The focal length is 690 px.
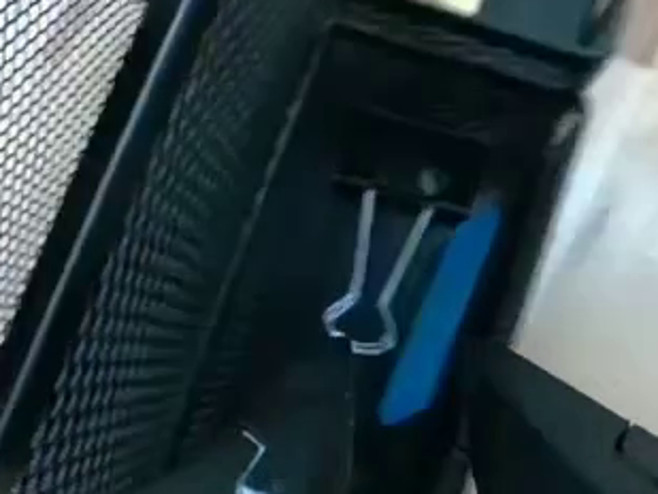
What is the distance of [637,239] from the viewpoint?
0.162 m

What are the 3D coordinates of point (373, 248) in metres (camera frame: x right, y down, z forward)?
(0.010, 0.000, 0.156)

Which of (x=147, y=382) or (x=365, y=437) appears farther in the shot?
(x=365, y=437)

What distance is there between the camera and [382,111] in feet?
0.495

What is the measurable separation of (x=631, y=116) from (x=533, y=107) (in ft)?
0.152

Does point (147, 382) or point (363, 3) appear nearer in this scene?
point (147, 382)

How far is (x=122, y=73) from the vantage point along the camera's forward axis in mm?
175

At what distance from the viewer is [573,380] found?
158 mm

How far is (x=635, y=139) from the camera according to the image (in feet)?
0.548

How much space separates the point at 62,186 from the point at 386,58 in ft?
0.281

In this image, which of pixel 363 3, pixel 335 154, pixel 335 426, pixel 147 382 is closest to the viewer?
pixel 335 426

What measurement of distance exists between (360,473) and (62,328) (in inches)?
3.87

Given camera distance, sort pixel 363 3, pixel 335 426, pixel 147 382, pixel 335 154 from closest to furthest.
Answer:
pixel 335 426, pixel 147 382, pixel 363 3, pixel 335 154

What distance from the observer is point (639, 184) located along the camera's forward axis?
165 millimetres

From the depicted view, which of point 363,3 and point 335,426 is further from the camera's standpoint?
point 363,3

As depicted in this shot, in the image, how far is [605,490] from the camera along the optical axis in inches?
2.37

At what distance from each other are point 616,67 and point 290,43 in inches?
3.77

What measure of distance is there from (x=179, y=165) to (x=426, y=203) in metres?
0.082

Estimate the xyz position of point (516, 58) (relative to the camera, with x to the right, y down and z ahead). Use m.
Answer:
(0.035, -0.035, 0.129)

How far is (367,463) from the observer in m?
0.151

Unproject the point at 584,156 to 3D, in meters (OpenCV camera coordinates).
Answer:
(0.063, -0.022, 0.168)

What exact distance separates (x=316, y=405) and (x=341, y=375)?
0.036 feet

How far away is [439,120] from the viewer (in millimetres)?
149
